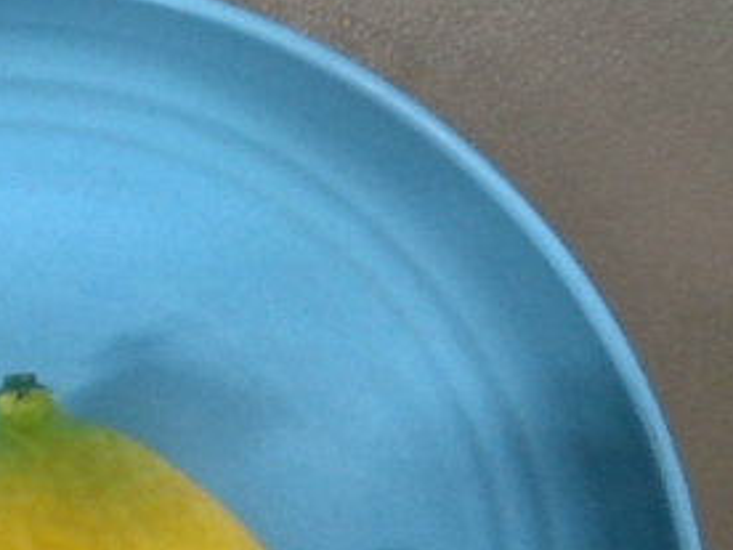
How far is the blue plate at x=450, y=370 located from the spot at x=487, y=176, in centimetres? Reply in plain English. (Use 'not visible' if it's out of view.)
3.2 centimetres or so.
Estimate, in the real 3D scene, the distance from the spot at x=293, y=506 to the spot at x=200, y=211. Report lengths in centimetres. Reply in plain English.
Just about 4.5 centimetres.
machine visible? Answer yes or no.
No.
